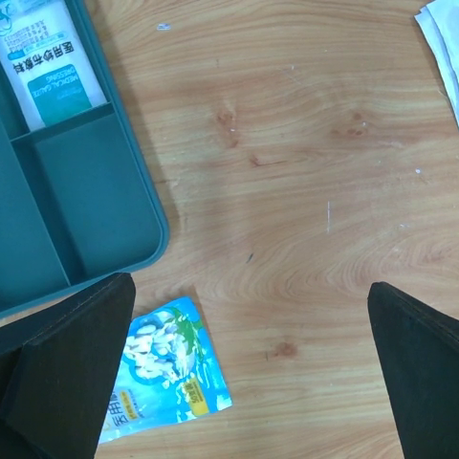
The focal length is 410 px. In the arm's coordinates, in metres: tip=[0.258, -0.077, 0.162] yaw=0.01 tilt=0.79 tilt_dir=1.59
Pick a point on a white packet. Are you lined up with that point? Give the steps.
White packet: pixel (28, 26)
Spot straight below the gripper: (254, 242)
Error right in the image ~ -0.158 m
Error up in the image ~ 0.147 m
Image right, in the arm's axes = (cos(yaw), sin(yaw)) = (cos(0.01), sin(0.01)) = (1.000, 0.010)
Image up, in the arm's axes = (-sin(yaw), cos(yaw)) = (-0.010, 1.000)
Move = error right * image right + error up * image up = -0.158 * (1.000, 0.010) + 0.147 * (-0.010, 1.000) = (-0.159, 0.145) m
Target = tip + move = (0.258, -0.077) + (-0.159, 0.145) = (0.099, 0.068) m
Length of the move = sqrt((-0.159)**2 + 0.145**2) = 0.215 m
Lined up (within 0.02 m)? 0.215 >= 0.02, so no
